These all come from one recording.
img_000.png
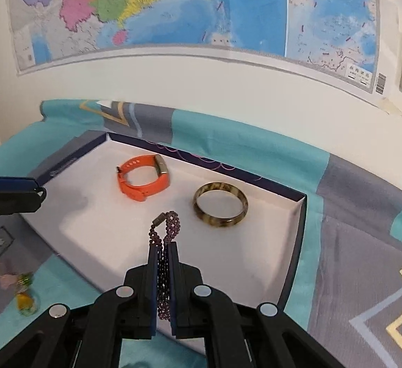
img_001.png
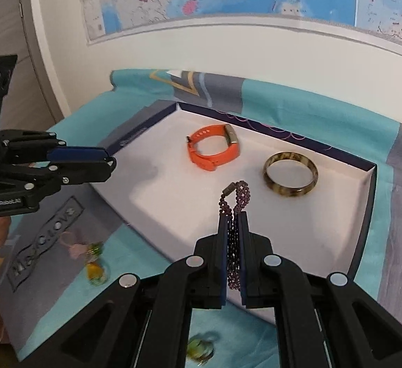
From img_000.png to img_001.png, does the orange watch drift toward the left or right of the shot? right
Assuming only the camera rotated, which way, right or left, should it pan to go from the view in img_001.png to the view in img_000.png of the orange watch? right
